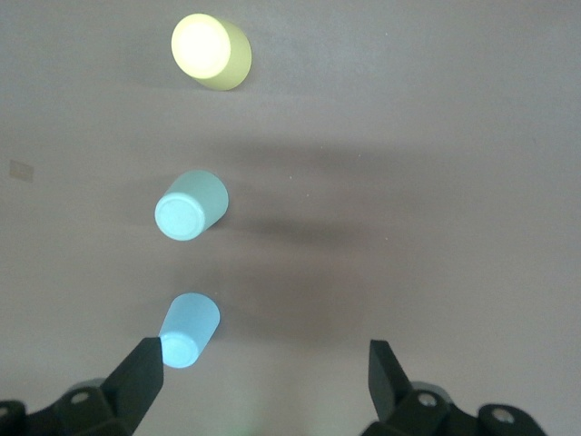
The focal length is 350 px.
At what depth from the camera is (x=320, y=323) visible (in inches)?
20.79

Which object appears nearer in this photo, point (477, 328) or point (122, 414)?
point (122, 414)

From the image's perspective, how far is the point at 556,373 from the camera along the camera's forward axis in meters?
0.549

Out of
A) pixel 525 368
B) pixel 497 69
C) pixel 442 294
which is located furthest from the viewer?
pixel 525 368

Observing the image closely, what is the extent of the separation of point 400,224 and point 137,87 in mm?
376

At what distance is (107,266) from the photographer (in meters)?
0.504

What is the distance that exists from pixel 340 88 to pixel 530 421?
0.386 meters

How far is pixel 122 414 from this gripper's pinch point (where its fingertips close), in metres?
0.066

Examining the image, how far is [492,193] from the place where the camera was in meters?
0.456

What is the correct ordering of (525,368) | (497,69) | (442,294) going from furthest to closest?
(525,368) → (442,294) → (497,69)

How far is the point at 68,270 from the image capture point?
0.507 meters

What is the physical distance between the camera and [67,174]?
0.460 m

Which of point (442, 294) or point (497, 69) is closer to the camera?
point (497, 69)

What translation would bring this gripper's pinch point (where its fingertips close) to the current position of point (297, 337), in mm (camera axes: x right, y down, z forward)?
(18, 121, 373)

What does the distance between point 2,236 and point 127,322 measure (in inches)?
8.32

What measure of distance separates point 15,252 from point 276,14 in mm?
483

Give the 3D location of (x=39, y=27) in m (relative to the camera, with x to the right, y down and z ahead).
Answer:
(-0.292, -0.221, 0.402)

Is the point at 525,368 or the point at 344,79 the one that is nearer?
the point at 344,79

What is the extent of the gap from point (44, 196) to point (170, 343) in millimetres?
262

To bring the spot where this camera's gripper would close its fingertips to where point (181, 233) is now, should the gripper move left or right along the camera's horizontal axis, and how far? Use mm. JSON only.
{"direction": "left", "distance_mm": 114}

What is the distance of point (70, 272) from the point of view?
1.667 feet

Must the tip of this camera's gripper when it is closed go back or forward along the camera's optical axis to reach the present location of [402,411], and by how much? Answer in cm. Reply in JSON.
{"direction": "back", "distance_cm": 6.4}

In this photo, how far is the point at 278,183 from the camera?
0.458 meters

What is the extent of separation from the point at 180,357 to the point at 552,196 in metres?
0.526

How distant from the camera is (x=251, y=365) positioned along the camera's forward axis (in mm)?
557

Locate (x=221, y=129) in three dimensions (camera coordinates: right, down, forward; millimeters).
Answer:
(-89, -112, 437)

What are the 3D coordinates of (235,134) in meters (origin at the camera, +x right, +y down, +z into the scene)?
(-0.071, -0.105, 0.438)
